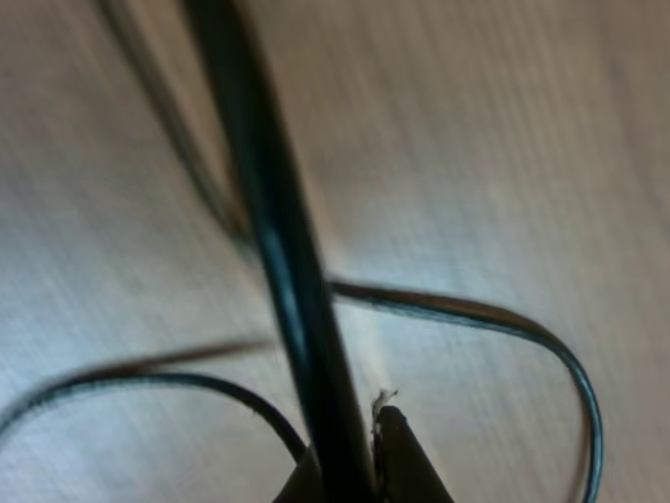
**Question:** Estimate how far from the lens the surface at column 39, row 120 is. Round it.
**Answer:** Around 0.15 m.

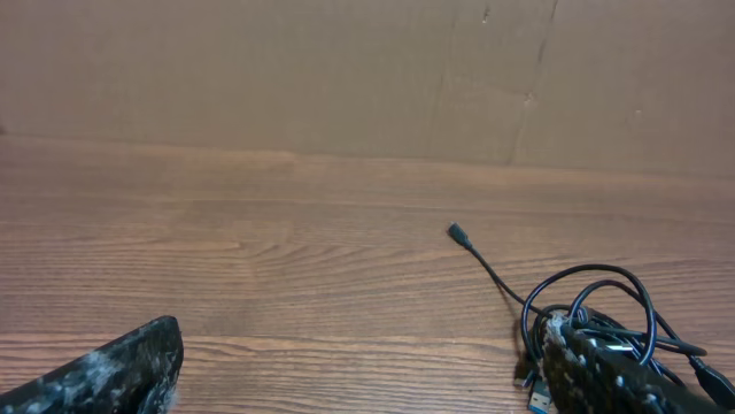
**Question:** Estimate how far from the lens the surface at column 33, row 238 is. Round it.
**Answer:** Around 0.37 m.

